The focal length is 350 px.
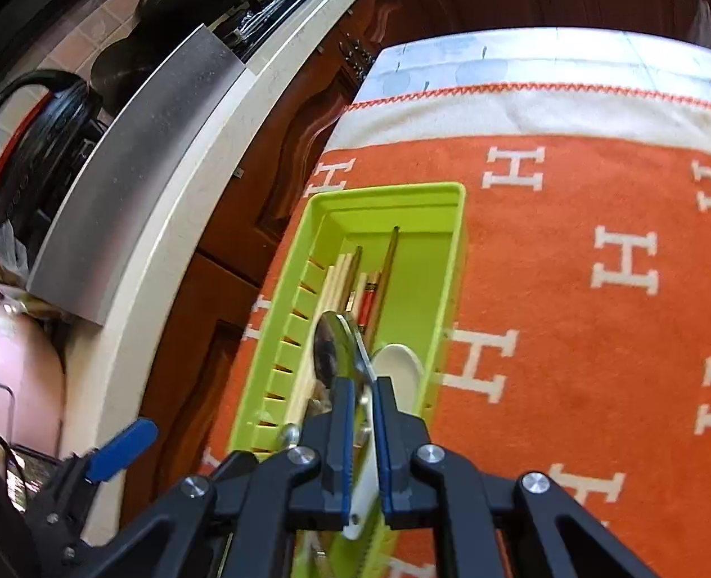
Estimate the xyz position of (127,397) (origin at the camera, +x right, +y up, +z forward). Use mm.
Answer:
(-198, -92, 241)

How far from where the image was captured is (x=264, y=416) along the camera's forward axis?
219 millimetres

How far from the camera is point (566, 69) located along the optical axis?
24.5 cm

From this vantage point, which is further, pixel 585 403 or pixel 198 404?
pixel 198 404

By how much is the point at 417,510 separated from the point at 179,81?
415 millimetres

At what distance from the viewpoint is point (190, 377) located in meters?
0.322

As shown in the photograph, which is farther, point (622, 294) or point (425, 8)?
point (425, 8)

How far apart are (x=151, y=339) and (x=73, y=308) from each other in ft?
0.292

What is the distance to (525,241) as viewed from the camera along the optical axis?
0.682 ft

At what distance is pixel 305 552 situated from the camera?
186 mm

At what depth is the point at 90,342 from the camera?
0.916 feet

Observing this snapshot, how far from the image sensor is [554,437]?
154 mm

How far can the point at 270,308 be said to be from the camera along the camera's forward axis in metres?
0.227

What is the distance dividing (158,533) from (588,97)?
0.374 m

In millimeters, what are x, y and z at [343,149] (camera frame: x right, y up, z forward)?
(-12, 144, 335)

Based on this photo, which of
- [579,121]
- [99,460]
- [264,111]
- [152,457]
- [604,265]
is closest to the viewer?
[99,460]

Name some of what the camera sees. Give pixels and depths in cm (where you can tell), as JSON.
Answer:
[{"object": "tray", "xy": [447, 246]}, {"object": "metal fork", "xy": [358, 353], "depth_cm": 19.9}]

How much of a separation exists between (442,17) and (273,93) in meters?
0.660
